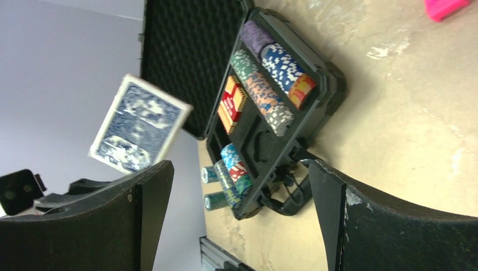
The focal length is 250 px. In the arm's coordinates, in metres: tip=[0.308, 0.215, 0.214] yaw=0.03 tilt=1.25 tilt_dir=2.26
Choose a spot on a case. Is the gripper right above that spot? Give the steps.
Case: at (190, 36)
Where the gripper would land: (415, 149)
Offset right in the picture: about -0.360 m
Offset up in the picture: about 0.205 m
Picture right, in the arm's axes = (cos(yaw), sin(yaw)) = (cos(0.03), sin(0.03)) = (1.000, 0.030)
Picture up, in the arm's axes = (-sin(yaw), cos(yaw)) = (-0.030, 1.000)
Move = offset right * picture right + offset up * picture up = -0.360 * (1.000, 0.030) + 0.205 * (-0.030, 1.000) = (-0.366, 0.194) m
New position = tip + move = (0.308, 0.215) + (-0.366, 0.194) = (-0.058, 0.409) m
Length of the move = sqrt((-0.366)^2 + 0.194^2) = 0.414 m
Lined up (within 0.02 m)? 0.414 >= 0.02, so no
